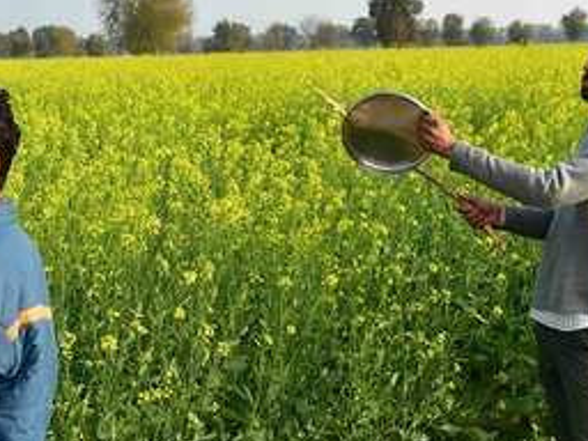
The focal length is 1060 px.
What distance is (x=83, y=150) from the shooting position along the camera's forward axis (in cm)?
948

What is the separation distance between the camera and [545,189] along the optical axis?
3649 millimetres

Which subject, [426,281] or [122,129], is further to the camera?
[122,129]

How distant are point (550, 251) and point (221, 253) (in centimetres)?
163

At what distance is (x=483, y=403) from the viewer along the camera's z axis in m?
5.61

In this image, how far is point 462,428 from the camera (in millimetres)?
5166

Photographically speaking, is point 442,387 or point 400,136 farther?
point 442,387

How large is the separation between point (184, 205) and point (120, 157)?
94.3 inches

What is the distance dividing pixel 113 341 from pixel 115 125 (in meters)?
8.41

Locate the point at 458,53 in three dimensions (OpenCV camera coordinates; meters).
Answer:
(4.29, -4.45, 29.67)

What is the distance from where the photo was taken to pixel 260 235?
17.9 feet

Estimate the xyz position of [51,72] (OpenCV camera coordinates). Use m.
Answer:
(-5.73, -3.53, 24.67)

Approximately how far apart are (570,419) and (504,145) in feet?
17.1

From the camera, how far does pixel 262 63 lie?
1050 inches

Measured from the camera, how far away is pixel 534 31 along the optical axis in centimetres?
6029

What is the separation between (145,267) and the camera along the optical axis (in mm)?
4897

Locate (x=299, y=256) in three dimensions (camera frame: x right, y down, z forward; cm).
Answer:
(2, 17, 512)

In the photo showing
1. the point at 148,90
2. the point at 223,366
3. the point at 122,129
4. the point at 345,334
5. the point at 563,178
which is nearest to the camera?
the point at 563,178

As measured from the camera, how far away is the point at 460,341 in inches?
231

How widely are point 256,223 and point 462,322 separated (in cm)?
122

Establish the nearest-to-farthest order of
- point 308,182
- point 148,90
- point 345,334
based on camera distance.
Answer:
point 345,334 → point 308,182 → point 148,90

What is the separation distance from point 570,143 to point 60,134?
4779 millimetres

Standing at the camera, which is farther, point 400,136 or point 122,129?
point 122,129
